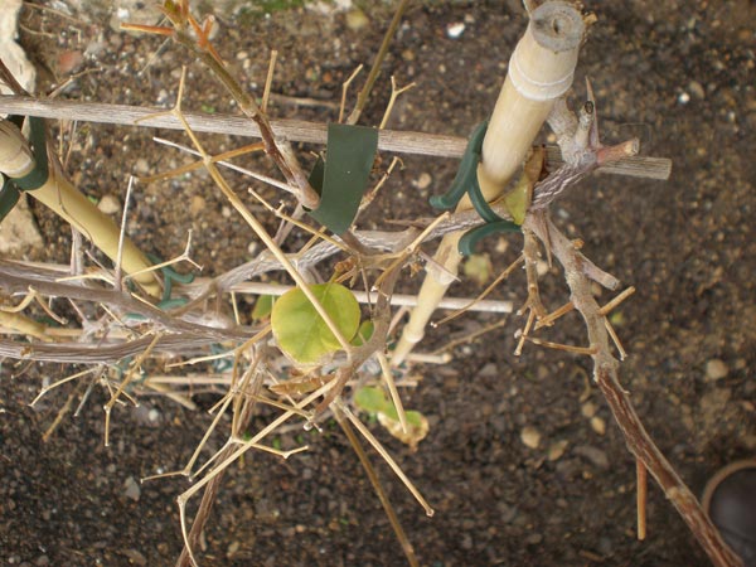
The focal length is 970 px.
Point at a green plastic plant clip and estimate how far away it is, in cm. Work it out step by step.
Position in the image: (343, 174)
Opposite edges: (329, 228), (355, 126)
Span in pixels = √((355 - 329)² + (228 - 126)²) = 105 px
Physical span ≈ 4.7 cm
Depth = focal length · physical span / span in pixels = 970 · 4.7 / 105 = 43.4 cm
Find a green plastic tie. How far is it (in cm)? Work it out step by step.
Position in the image: (474, 194)
Opposite edges: (473, 252), (475, 127)
Span in pixels = √((475 - 473)² + (252 - 127)²) = 125 px
Physical span ≈ 6.0 cm
Depth = focal length · physical span / span in pixels = 970 · 6.0 / 125 = 46.6 cm
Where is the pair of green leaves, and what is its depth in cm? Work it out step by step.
Position in the image: (310, 323)
Opposite edges: (275, 337), (358, 304)
Span in pixels = √((358 - 275)² + (337 - 304)²) = 89 px
Physical span ≈ 4.1 cm
Depth = focal length · physical span / span in pixels = 970 · 4.1 / 89 = 44.7 cm
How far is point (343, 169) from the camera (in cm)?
43.5
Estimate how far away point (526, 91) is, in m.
0.406
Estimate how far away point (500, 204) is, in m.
0.472
